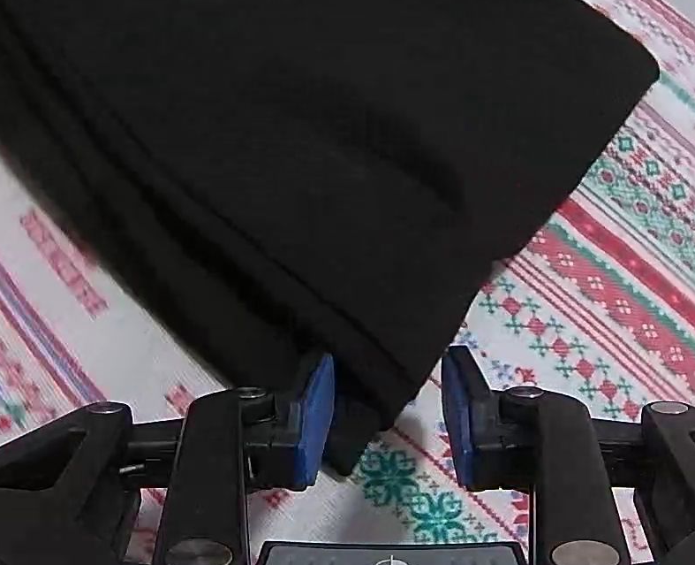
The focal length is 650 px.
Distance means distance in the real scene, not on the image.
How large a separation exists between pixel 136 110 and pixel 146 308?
0.063 m

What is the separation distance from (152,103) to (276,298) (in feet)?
0.245

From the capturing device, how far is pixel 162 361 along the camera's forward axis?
6.24 inches

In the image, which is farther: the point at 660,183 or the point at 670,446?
the point at 660,183

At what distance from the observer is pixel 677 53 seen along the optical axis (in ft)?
1.207

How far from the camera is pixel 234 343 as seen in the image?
16.4 centimetres

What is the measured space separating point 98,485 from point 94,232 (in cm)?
11.2

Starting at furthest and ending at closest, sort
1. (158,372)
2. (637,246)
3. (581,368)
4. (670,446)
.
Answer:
(637,246), (581,368), (158,372), (670,446)

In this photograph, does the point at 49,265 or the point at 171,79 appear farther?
the point at 171,79

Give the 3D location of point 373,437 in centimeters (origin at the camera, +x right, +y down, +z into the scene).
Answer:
(0.6, 3.8, 16.0)

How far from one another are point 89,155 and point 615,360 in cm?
17.4

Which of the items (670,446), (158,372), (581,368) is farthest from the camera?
(581,368)

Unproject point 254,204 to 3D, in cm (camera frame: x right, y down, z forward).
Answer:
(-2.6, -2.1, 18.1)

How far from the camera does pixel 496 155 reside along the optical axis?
225 mm

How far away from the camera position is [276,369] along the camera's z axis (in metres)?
0.163

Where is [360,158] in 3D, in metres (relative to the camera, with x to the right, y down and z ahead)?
(0.004, -0.038, 0.203)

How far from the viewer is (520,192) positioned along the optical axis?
221 mm

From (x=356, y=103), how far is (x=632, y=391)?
0.130m

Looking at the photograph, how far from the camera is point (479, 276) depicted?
194mm

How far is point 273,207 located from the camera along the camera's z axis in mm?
182

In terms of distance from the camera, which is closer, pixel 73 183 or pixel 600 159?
pixel 73 183

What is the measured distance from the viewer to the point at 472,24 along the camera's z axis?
26.9 centimetres

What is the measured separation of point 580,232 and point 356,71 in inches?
3.96
